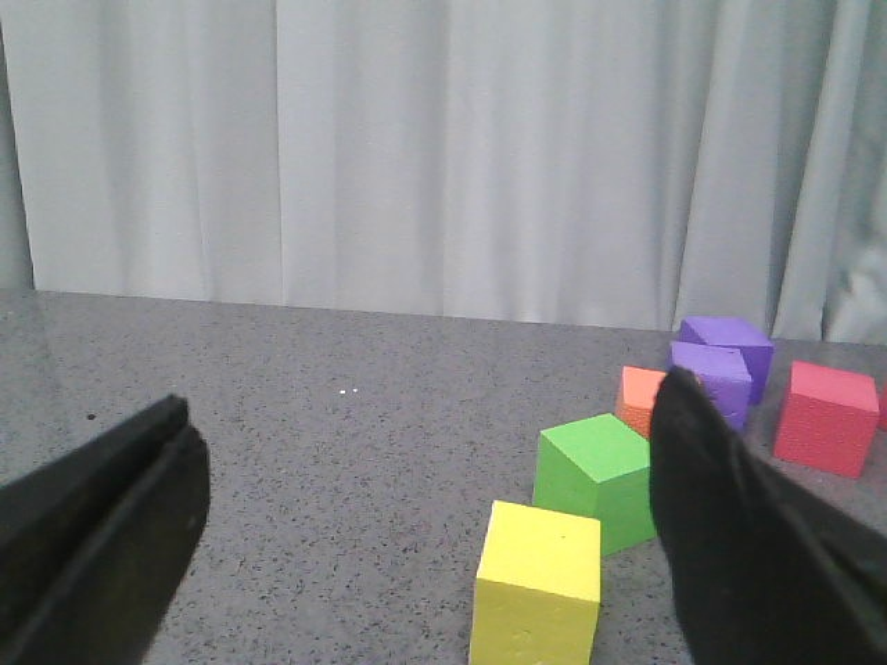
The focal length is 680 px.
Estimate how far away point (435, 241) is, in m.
0.75
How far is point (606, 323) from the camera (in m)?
0.77
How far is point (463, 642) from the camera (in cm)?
37.2
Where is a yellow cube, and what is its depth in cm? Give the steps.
Pixel: (537, 589)
Edge pixels: (475, 582), (598, 592)
Size in the image = sqrt((598 - 475)^2 + (592 - 582)^2) = 123 px
True size: about 5.9 cm
Distance from the camera = focal length * true size / size in the image = 680 * 5.9 / 123 = 32.6 cm
